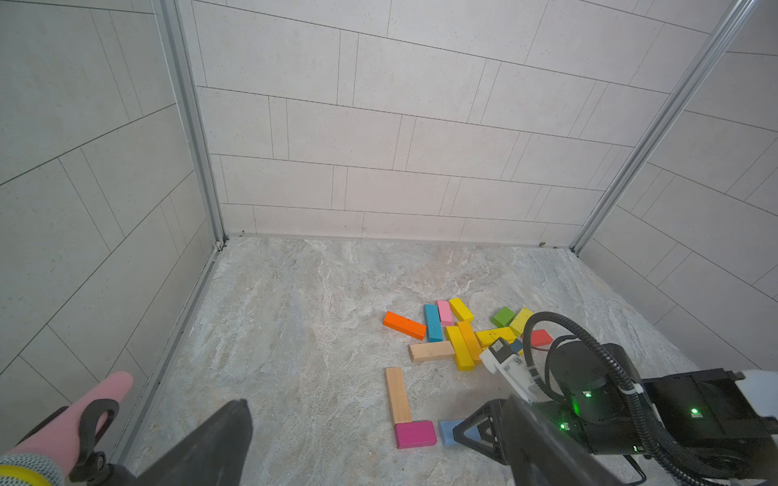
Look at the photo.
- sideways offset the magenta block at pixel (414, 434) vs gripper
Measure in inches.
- right by 2.1 inches
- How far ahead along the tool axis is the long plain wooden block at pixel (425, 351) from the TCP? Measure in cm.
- 31.7 centimeters
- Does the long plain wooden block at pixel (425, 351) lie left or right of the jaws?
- right
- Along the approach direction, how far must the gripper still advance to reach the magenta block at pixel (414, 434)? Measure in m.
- 0.184 meters
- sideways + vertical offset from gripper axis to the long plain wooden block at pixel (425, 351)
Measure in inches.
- right by 3.5 inches, down by 11.6 inches
